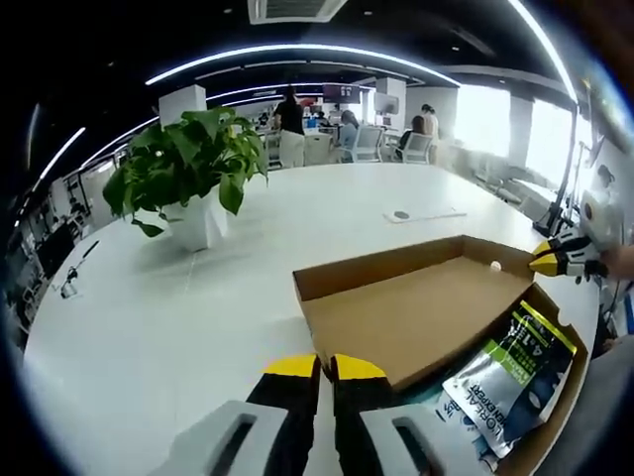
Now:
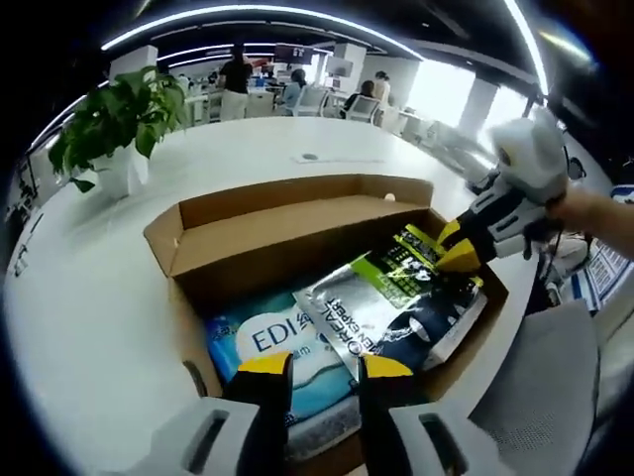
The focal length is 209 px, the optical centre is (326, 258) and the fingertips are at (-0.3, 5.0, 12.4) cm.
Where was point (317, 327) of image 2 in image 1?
[463, 412]
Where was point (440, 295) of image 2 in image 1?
[548, 366]
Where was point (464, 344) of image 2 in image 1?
[558, 404]
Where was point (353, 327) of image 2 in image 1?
[490, 407]
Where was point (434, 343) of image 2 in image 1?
[542, 408]
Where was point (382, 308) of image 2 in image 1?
[511, 387]
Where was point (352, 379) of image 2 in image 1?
[484, 447]
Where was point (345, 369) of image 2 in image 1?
[483, 441]
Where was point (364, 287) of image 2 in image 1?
[497, 370]
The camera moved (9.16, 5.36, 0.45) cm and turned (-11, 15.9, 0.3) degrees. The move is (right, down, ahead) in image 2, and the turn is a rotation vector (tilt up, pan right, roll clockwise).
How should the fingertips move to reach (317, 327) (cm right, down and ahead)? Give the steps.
Match in image 1: (463, 412)
Lens distortion: too large to triangulate
Depth ≈ 17.0 cm
Right of the camera ≈ -0.8 cm
Down from the camera ≈ 5.8 cm
From the fingertips = (right, down, depth) - fingertips = (-0.8, 5.8, 17.0) - (-0.3, 5.0, 12.4) = (-0.5, 0.8, 4.6) cm
Between the fingers? no
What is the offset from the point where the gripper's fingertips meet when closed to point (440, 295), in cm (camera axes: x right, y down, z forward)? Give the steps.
Match in image 1: (548, 366)
Lens distortion: too large to triangulate
Depth ≈ 17.5 cm
Right of the camera ≈ 10.7 cm
Down from the camera ≈ 3.4 cm
From the fingertips = (right, down, depth) - fingertips = (10.7, 3.4, 17.5) - (-0.3, 5.0, 12.4) = (11.0, -1.6, 5.1) cm
Between the fingers? no
